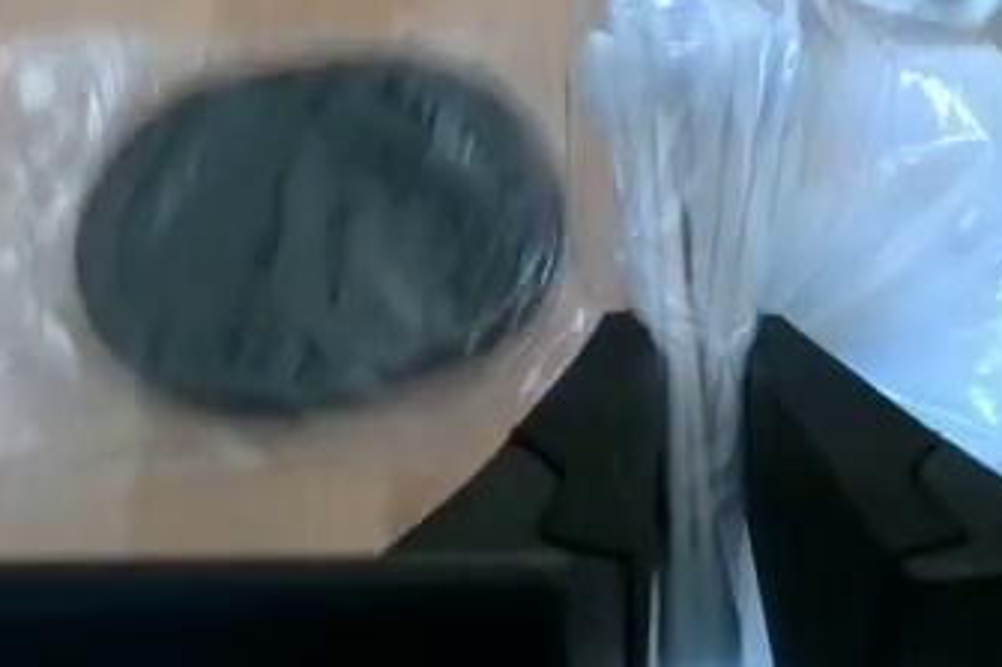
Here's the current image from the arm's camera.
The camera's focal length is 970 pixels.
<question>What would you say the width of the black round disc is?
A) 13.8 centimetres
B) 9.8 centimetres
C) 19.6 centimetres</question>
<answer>B</answer>
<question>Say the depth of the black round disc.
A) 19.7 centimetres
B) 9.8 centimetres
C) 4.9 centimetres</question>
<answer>A</answer>
